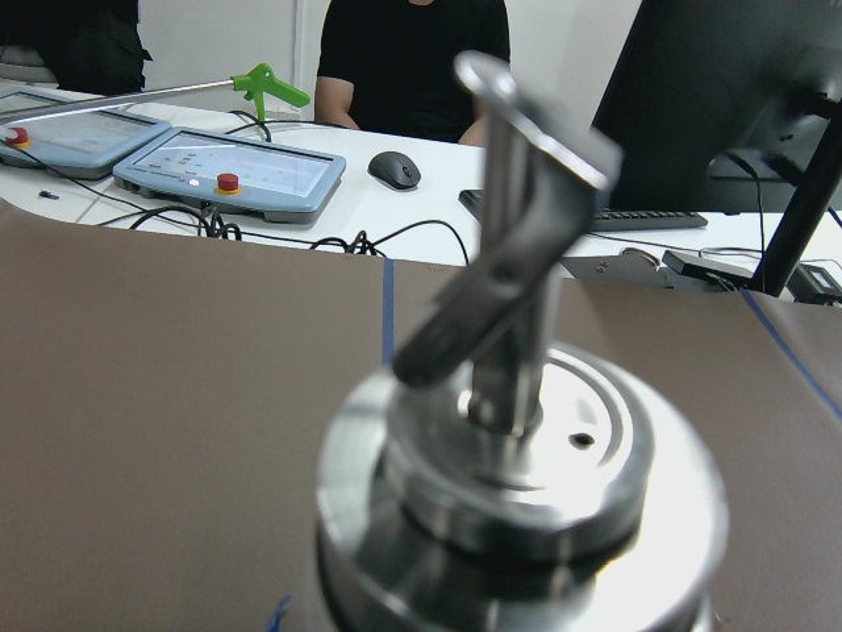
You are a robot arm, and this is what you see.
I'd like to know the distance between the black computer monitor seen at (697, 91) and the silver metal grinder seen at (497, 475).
about 65.1 cm
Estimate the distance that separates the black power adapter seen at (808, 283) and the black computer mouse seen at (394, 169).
about 67.1 cm
